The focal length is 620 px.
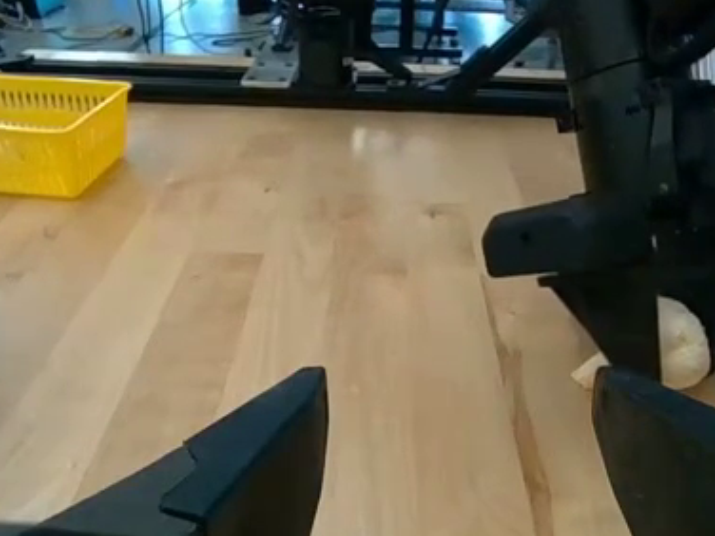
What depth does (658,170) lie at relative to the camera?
0.847ft

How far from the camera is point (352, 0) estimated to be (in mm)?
599

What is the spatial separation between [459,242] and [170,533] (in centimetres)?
38.2

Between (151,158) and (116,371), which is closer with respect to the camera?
(116,371)

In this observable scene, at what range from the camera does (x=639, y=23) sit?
0.262 metres

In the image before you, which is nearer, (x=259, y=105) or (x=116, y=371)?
(x=116, y=371)

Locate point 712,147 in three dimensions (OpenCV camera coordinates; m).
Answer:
(0.152, -0.052, 0.255)

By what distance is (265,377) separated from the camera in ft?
1.024

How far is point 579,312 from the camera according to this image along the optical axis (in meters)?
0.287

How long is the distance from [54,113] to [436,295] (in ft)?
1.224

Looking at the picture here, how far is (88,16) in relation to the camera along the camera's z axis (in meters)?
4.166

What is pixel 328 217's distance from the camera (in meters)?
0.451

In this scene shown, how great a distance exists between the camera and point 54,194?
47.0 centimetres

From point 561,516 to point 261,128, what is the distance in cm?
45.9

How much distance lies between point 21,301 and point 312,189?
0.216 m

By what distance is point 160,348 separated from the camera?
331mm

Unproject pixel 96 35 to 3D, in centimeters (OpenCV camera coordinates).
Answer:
(-153.6, -137.3, 382.6)

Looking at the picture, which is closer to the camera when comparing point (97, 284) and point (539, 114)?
point (97, 284)

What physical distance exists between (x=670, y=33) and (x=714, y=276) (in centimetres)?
12.0

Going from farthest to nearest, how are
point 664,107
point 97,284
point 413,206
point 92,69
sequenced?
point 92,69 > point 413,206 > point 97,284 > point 664,107

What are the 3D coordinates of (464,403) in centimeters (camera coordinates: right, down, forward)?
(5.3, 6.6, 29.5)

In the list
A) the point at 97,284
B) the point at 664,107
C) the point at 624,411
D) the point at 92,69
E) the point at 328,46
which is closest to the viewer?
the point at 624,411

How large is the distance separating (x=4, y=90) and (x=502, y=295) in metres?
0.444
